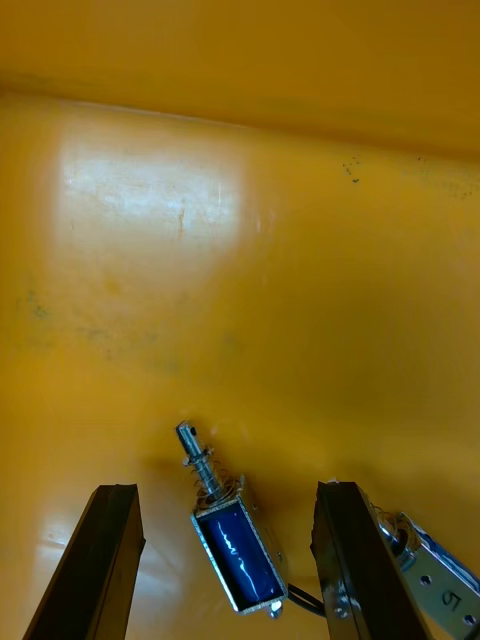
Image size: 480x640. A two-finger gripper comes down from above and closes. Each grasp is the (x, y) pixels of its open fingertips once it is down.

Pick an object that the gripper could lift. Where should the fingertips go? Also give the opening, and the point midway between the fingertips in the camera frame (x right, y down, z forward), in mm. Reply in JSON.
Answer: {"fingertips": [[173, 535], [291, 484]], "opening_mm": 39, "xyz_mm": [0, 59, 115]}

